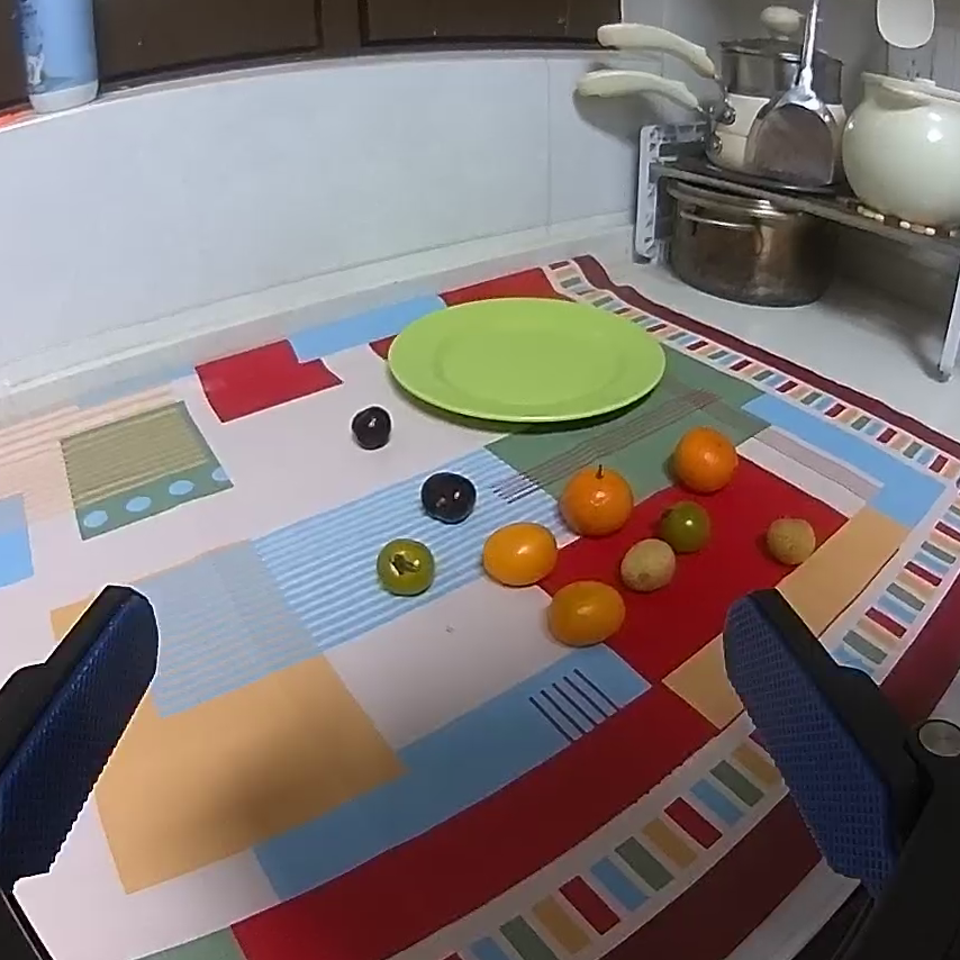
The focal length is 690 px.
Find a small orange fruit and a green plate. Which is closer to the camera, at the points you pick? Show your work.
Small orange fruit: pixel (595, 504), depth ~ 36.4 cm
Green plate: pixel (514, 361), depth ~ 56.5 cm
Comparison: 36.4 < 56.5
Closer: small orange fruit
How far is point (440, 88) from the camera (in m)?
0.60
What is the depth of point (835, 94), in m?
0.59
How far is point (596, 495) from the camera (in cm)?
36.5
